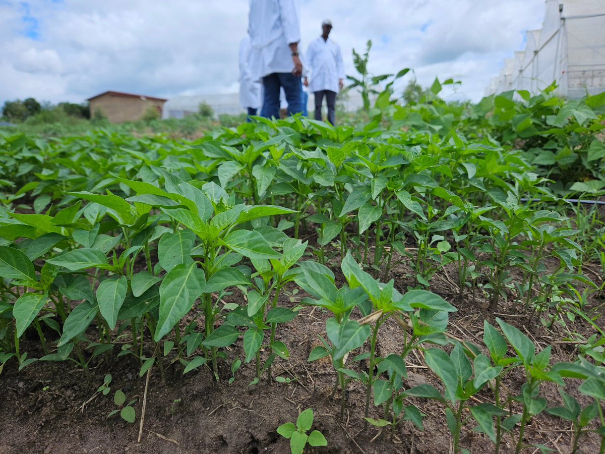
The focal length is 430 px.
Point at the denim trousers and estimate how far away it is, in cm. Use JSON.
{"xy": [274, 94], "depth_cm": 477.6}
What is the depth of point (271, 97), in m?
4.757
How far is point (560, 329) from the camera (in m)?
2.155
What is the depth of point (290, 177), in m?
2.386
